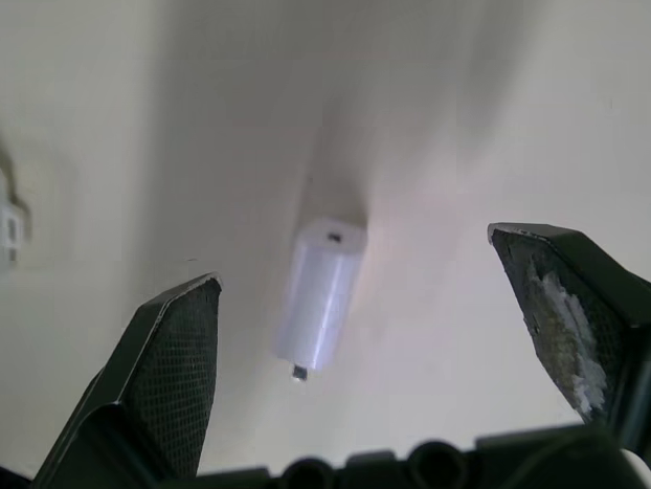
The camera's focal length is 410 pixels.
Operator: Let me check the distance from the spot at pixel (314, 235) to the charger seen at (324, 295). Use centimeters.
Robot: 2.3cm.
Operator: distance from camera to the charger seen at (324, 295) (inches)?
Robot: 5.8in.
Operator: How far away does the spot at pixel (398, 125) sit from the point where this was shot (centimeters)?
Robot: 14.6cm.
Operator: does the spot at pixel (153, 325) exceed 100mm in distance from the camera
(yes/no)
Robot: No.
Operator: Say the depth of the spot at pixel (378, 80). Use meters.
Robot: 0.143m.
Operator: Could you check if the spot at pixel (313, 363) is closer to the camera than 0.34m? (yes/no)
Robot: Yes.
